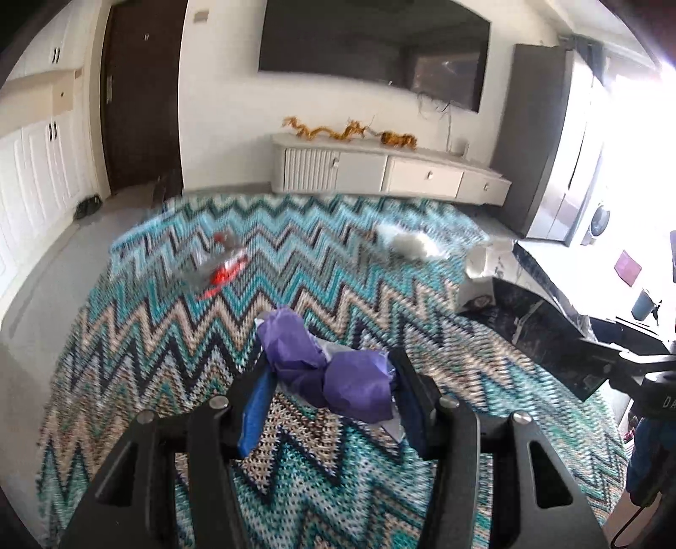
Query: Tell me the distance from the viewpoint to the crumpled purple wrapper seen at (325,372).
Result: 9.7 cm
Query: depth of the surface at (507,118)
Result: 150.4 cm
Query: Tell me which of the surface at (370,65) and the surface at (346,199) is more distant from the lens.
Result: The surface at (370,65)
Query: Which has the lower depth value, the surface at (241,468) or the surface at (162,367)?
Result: The surface at (241,468)
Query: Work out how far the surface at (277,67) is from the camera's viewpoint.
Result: 102.5 cm
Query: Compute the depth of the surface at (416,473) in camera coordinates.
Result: 13.3 cm
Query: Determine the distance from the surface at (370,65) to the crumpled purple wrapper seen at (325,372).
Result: 172.2 cm
